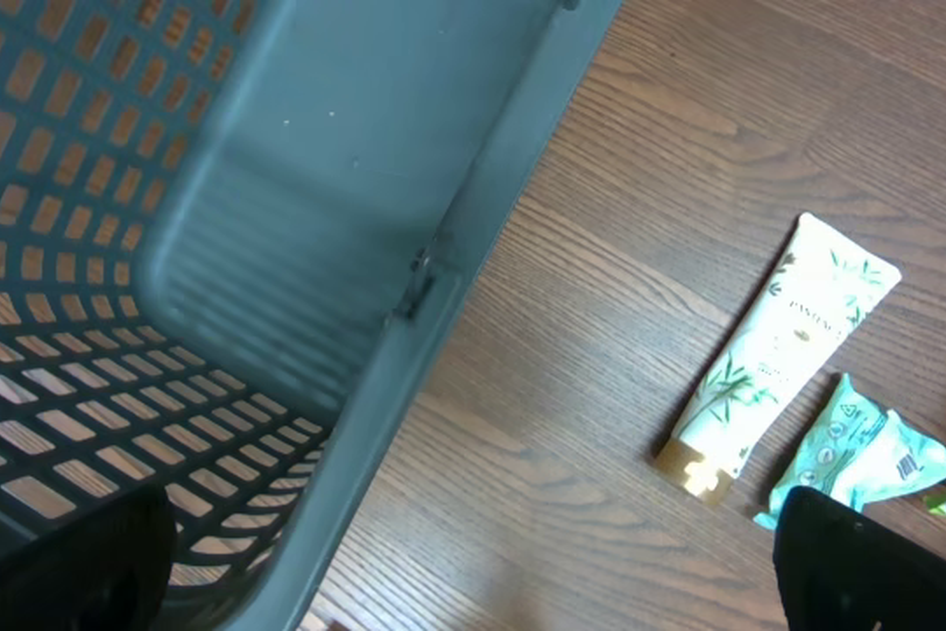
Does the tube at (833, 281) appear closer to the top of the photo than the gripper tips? yes
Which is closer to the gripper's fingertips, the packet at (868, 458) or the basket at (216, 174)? packet
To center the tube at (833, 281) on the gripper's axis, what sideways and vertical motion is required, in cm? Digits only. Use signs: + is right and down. (25.3, 7.7)
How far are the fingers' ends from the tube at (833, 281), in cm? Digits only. 39.4
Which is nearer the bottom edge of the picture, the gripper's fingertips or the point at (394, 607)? the point at (394, 607)
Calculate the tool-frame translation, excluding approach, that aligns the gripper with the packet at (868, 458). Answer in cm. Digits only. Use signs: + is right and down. (26.1, 17.1)
